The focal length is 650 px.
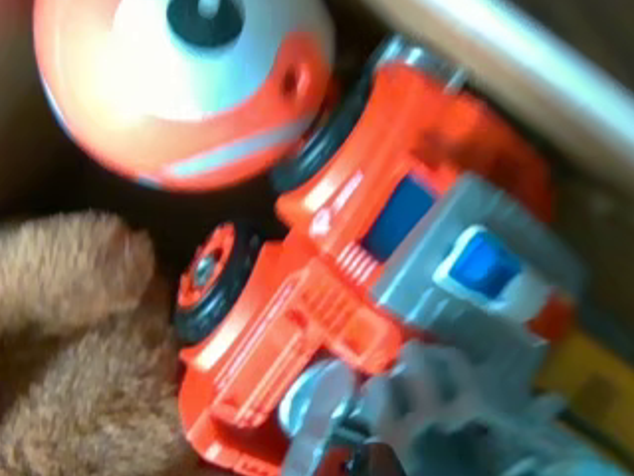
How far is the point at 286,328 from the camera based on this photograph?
12.9 cm

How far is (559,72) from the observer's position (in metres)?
0.088

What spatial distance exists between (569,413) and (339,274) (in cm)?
6.1

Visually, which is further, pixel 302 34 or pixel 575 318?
pixel 575 318

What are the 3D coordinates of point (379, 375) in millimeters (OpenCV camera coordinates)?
(11, 25, 114)

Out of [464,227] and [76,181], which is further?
[76,181]

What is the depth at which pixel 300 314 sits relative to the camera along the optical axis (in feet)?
0.423

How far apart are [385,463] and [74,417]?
78 mm

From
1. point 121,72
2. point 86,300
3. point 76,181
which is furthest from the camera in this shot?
point 76,181

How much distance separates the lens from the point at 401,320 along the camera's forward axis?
11.5 cm

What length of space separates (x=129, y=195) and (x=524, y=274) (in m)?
0.127

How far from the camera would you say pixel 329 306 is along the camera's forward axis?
0.408ft

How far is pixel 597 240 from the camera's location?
0.182m

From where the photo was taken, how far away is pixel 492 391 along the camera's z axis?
4.38 inches

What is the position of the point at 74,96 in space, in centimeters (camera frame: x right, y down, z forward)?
(-4.3, -2.5, 11.7)

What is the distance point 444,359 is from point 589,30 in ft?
0.377

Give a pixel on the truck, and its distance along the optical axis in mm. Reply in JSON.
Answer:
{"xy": [361, 242], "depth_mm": 125}

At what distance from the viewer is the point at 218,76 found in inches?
4.49
